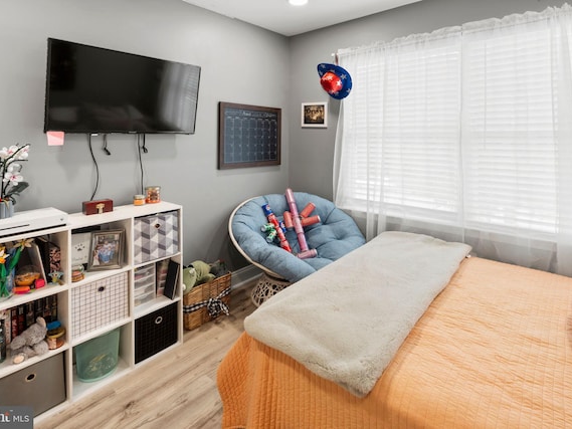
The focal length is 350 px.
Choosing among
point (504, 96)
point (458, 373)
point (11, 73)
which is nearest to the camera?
point (458, 373)

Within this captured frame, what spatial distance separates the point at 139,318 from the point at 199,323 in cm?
57

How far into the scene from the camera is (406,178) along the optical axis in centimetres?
295

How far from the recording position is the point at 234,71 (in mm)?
3171

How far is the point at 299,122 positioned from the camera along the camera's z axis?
12.1ft

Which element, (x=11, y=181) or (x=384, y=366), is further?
(x=11, y=181)

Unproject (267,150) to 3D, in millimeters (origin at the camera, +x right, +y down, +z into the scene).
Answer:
(-183, -650, 3578)

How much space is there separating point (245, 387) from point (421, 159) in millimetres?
2163

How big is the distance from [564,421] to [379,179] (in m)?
2.24

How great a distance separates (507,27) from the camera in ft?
7.80

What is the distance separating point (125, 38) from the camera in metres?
2.39

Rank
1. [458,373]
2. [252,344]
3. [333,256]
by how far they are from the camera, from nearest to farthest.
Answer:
1. [458,373]
2. [252,344]
3. [333,256]

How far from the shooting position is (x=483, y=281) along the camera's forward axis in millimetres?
2064

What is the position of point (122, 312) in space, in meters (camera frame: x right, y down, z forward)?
(-1.02, 0.61, 2.20)

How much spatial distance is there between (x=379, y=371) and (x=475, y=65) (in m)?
2.29

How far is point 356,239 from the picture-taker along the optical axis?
10.2 ft

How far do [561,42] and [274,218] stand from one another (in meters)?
2.32

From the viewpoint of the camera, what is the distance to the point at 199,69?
2626mm

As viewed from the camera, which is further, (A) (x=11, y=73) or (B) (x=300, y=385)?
(A) (x=11, y=73)

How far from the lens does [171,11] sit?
2.64m

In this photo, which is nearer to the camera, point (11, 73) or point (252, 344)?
point (252, 344)

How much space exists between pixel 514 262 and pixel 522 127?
95 cm

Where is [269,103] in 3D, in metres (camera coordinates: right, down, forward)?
(-0.16, -1.11, 3.55)
